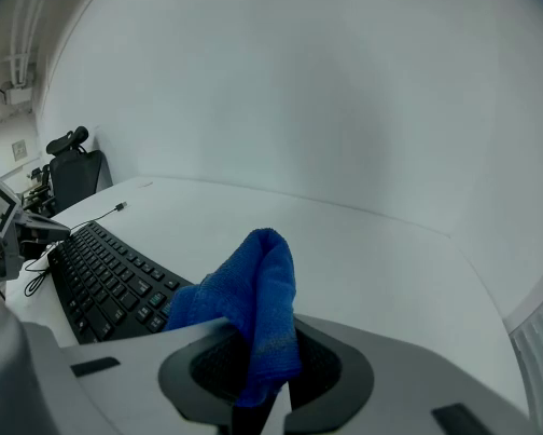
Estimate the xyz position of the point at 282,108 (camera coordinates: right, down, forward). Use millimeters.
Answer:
(26, -257, 349)

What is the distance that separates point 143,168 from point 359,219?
832mm

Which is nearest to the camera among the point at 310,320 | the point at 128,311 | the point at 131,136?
the point at 310,320

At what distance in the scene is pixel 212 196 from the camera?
39.9cm

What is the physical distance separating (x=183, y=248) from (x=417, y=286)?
1.140ft

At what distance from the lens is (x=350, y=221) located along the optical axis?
316mm

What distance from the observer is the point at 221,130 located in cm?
42.3

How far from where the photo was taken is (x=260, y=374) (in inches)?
2.14

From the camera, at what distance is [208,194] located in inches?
16.24

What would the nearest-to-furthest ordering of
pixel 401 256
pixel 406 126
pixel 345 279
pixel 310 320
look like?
1. pixel 310 320
2. pixel 345 279
3. pixel 401 256
4. pixel 406 126

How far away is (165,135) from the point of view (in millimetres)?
497

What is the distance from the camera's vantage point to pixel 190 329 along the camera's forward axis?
0.065m

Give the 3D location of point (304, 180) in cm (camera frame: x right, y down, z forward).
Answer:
(8.1, -9.1, 39.6)

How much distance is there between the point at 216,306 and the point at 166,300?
0.097 metres

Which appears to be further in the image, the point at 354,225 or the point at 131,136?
the point at 131,136

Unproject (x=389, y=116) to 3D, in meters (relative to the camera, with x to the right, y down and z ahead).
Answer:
(0.242, -0.215, 0.267)

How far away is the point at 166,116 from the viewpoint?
46.2 cm

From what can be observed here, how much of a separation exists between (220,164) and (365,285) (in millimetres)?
466

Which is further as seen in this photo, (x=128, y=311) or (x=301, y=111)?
(x=301, y=111)

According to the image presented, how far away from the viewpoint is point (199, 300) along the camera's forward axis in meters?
0.082

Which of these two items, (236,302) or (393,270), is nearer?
(236,302)

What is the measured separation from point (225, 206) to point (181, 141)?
0.332 metres

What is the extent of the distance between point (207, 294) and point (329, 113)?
39.2cm
